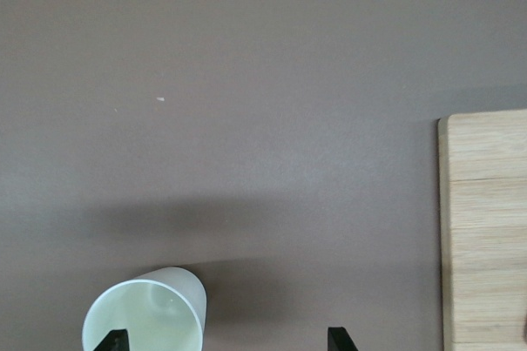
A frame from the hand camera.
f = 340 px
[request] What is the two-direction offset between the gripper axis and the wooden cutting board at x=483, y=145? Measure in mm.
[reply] Go 195 mm right and 98 mm up.
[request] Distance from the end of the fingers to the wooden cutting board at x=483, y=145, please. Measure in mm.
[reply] 244 mm.
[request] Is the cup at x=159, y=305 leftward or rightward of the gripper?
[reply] From what I can see, left.
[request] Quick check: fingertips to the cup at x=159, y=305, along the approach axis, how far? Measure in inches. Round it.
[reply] I'd say 5 in.
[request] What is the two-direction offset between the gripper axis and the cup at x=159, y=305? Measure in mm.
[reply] It's 65 mm left and 36 mm down.
